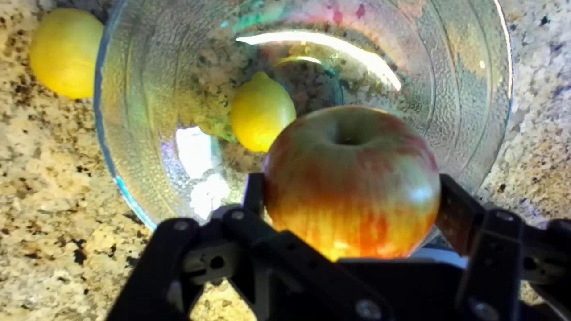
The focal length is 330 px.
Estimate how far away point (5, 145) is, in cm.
32.0
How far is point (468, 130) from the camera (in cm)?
27.5
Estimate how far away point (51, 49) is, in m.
0.240
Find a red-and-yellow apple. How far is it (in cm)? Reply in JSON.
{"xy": [352, 187], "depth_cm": 12.4}
